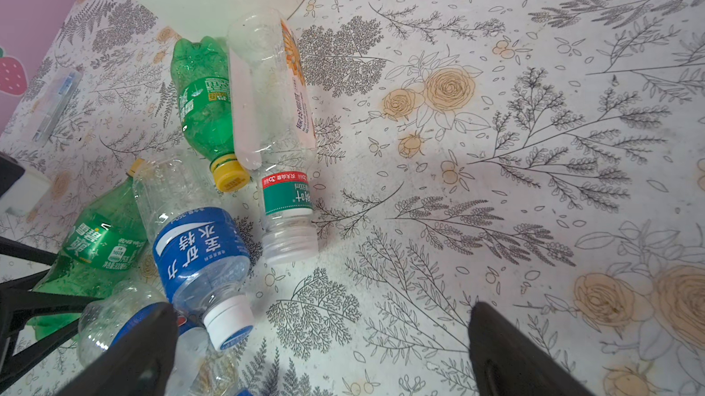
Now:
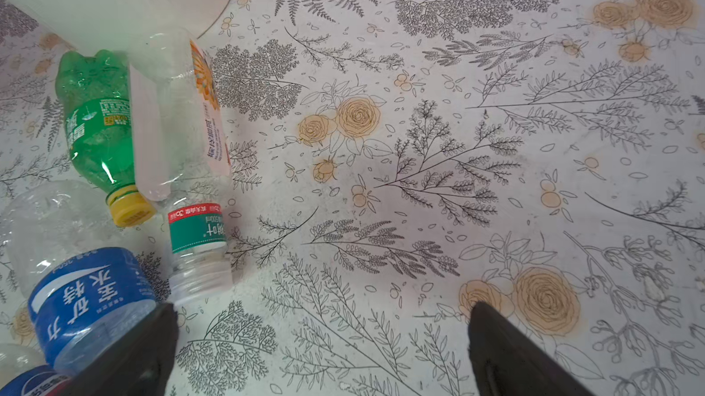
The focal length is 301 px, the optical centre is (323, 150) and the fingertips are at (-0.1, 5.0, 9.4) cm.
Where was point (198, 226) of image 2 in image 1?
[288, 191]
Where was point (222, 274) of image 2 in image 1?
[309, 239]
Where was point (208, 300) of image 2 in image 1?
[294, 264]
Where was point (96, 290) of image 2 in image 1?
[204, 241]
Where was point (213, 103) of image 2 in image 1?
[300, 78]
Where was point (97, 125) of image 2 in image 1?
[203, 100]
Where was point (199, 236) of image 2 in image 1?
[289, 201]
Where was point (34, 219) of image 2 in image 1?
[156, 180]
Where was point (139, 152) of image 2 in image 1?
[237, 123]
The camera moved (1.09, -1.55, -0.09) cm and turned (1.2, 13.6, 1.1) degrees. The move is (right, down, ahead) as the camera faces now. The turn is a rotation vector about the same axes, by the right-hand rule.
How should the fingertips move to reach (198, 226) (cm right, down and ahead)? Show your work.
In image 1: (288, 191)
Lens distortion: small, but non-square pixels can throw off triangulation
Depth ≈ 20.8 cm
Right of the camera ≈ -8.7 cm
Down from the camera ≈ 4.9 cm
From the fingertips = (right, down, depth) - fingertips = (-8.7, 4.9, 20.8) - (-0.1, 5.0, 9.4) = (-8.6, -0.1, 11.4) cm
If I closed now, would that point be between the fingertips? no
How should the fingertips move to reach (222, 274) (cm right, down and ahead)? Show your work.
In image 1: (309, 239)
Lens distortion: small
With the camera's turn undone = (309, 239) rotated by (-1.2, -13.6, -1.1) degrees = (237, 251)
Shift in y = 251 - 274 = -23 px
Pixels from centre = 251 - 150 = 101 px
Depth = (focal length · move down - pixels from centre · move ahead) / shift = (301 · (-1.55) - 101 · (-0.09)) / (-23) = (-466.55 - (-9.09)) / (-23) = -457.46 / (-23) = 19.9 cm
Right of the camera ≈ -6.7 cm
Down from the camera ≈ 7.7 cm
From the fingertips = (right, down, depth) - fingertips = (-6.7, 7.7, 19.9) - (-0.1, 5.0, 9.4) = (-6.6, 2.7, 10.5) cm
If I closed now, would that point be between the fingertips? no
